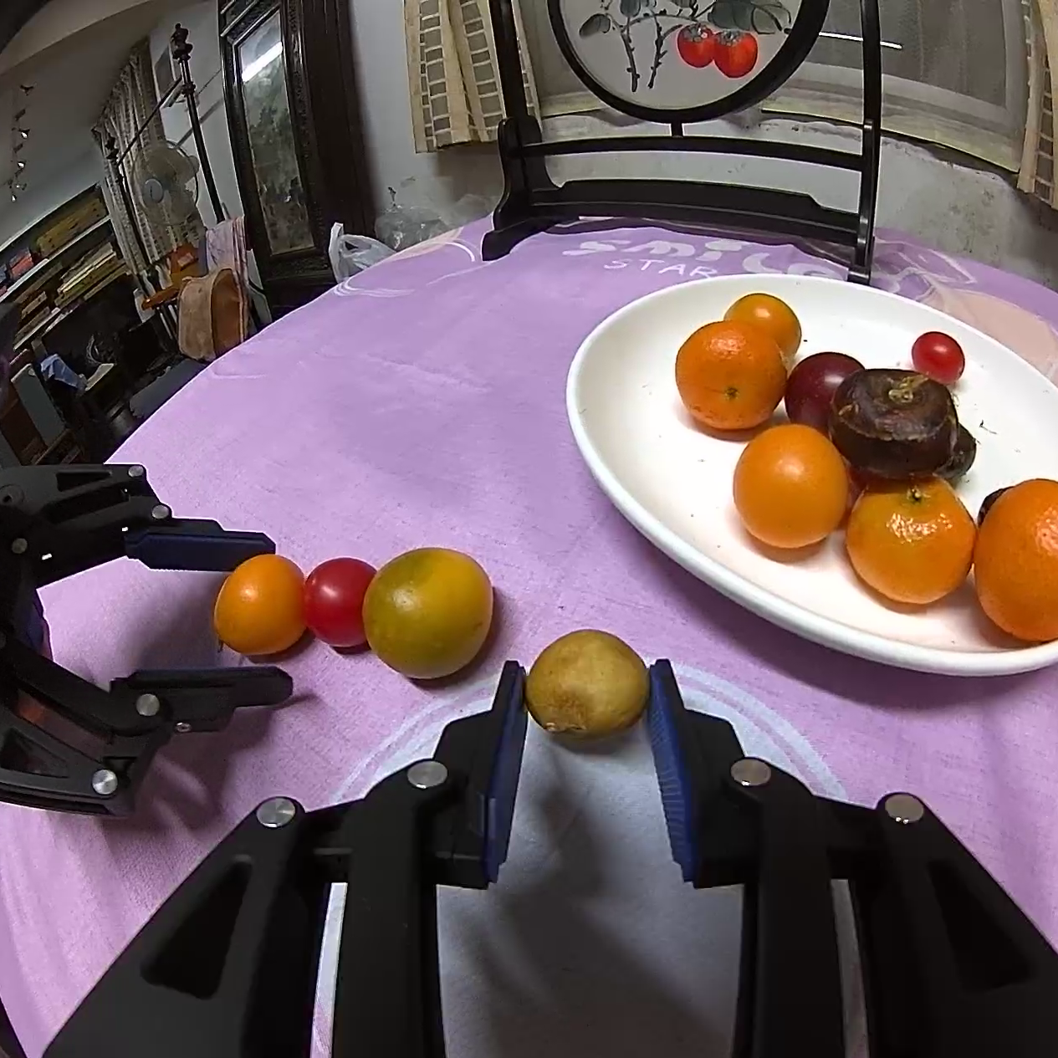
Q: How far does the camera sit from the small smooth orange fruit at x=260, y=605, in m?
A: About 0.144 m from the camera.
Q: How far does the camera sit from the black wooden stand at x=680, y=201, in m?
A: About 0.389 m from the camera.
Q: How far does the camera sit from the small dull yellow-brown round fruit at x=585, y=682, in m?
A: About 0.110 m from the camera.
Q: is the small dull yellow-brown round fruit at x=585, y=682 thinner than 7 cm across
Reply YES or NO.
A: YES
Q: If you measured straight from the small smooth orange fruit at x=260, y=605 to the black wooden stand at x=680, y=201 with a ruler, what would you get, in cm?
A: Just about 45.6 cm.
